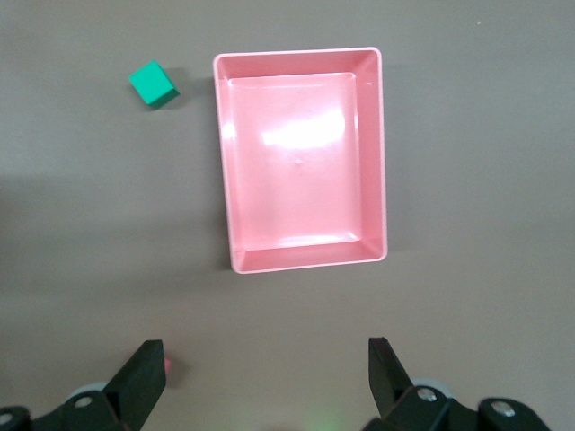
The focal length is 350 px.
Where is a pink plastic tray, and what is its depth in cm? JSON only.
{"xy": [300, 112], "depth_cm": 59.4}
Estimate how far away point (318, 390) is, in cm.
68.5
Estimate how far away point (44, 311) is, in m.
0.613
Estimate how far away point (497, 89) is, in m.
0.618
